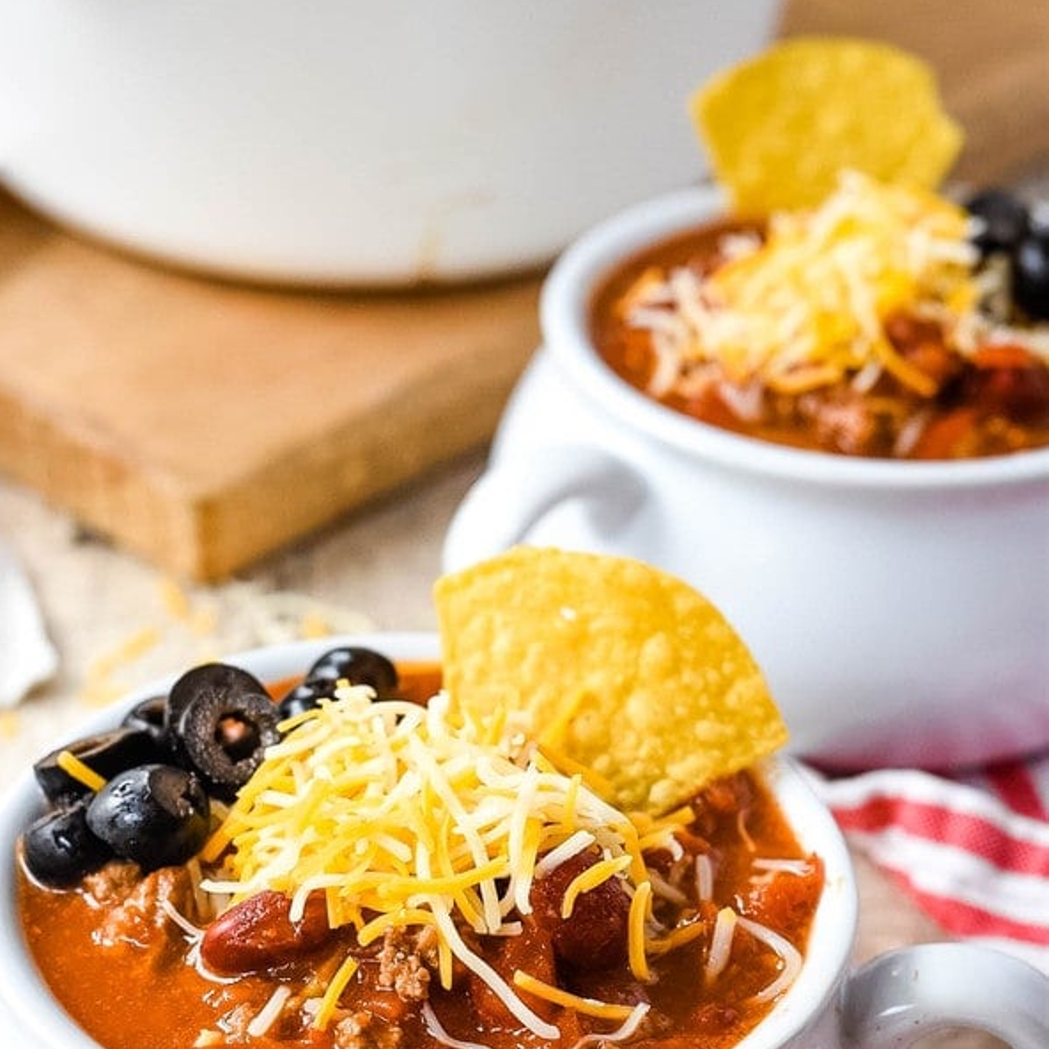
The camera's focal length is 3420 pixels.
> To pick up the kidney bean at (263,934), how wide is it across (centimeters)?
1.0 cm
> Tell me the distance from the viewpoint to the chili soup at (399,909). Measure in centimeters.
45.6 cm
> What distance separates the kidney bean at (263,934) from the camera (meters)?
0.463 m
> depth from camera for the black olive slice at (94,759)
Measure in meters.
0.488 m
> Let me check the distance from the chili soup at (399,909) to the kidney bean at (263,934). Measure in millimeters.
20 mm
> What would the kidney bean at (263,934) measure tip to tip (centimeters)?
1.8 cm
